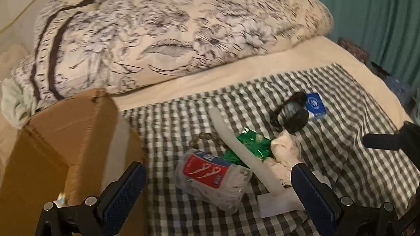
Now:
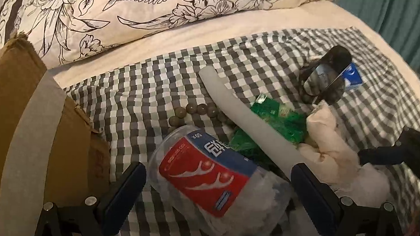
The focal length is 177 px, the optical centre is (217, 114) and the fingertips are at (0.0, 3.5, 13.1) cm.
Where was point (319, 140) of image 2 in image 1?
[275, 155]
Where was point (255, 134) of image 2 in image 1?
[237, 152]
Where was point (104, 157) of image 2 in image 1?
[146, 162]
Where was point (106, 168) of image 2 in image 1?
[146, 169]
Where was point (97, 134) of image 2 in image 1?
[143, 148]
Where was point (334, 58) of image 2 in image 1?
[301, 98]
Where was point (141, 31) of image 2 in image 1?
[167, 76]
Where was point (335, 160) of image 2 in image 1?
[284, 166]
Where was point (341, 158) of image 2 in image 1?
[288, 165]
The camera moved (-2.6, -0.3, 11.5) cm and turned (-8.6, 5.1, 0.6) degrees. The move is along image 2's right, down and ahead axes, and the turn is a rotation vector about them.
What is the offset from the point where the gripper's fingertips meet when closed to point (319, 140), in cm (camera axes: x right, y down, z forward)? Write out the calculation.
Match in image 1: (275, 155)
Lens distortion: too large to triangulate
Depth by eye ≈ 12.8 cm
Right of the camera ≈ 8.4 cm
Down from the camera ≈ 2.2 cm
Offset = (right, down, depth) − fingertips = (8.4, 2.2, 12.8) − (0.0, 3.5, 13.1) = (8.4, -1.3, -0.3) cm
Between the fingers? no
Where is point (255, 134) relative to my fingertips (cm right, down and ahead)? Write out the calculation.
Match in image 1: (237, 152)
Lens distortion: small
Without the rotation = (237, 152) rotated by (8.6, -5.1, -0.6) degrees = (221, 125)
Shift in x = 221 − 255 = -34 px
Pixels from centre = 221 − 217 = 4 px
Depth = (focal length × move right − pixels from centre × move ahead) / shift = (177 × (-2.6) − 4 × 11.5) / (-34) = (-460.2 − 46) / (-34) = -506.2 / (-34) = 14.9 cm
Right of the camera = (x − centre x) × depth / focal length = (255 − 217) × 14.9 / 177 = 3.2 cm
Down from the camera = (y − centre y) × depth / focal length = (134 − 114) × 14.9 / 177 = 1.7 cm
Offset = (right, down, depth) − fingertips = (3.2, 1.7, 14.9) − (0.0, 3.5, 13.1) = (3.2, -1.8, 1.8) cm
Between the fingers? no
